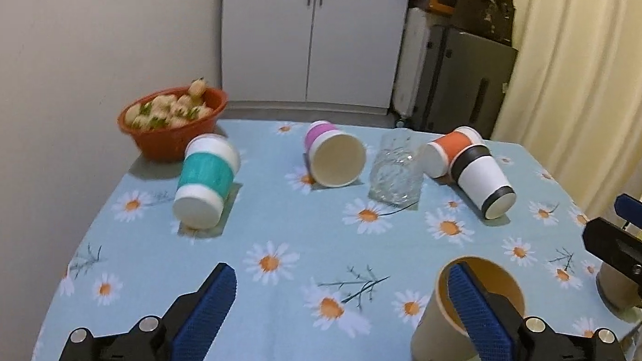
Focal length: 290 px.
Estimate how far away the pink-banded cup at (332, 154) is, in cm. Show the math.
Real size ≈ 7.4 cm
Opposite edges: (316, 182), (345, 132)
Apparent size = sqrt((345 - 316)^2 + (182 - 132)^2) = 58 px
Distance from the camera = focal length * real size / apparent size = 290 * 7.4 / 58 = 37.0 cm
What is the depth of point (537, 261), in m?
0.306
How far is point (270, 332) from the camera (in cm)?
21.1
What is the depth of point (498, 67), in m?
1.059
